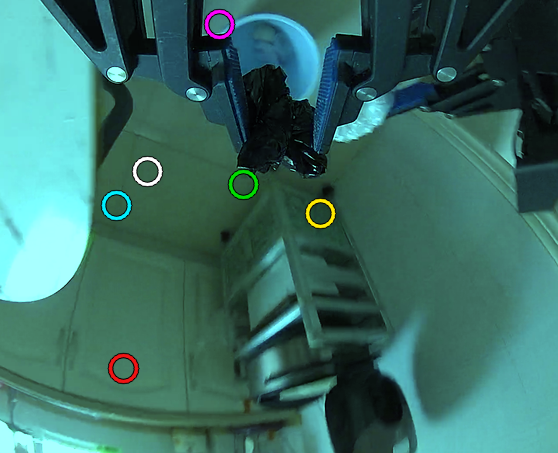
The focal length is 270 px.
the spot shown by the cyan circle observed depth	101.4 centimeters
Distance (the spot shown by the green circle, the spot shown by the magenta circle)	62.4 centimeters
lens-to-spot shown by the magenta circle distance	62.6 centimeters
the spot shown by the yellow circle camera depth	99.5 centimeters
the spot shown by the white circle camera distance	94.1 centimeters
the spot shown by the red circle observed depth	68.0 centimeters
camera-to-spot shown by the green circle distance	107.5 centimeters
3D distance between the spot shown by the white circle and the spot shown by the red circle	72.7 centimeters
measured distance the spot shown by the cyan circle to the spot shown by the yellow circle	86.5 centimeters
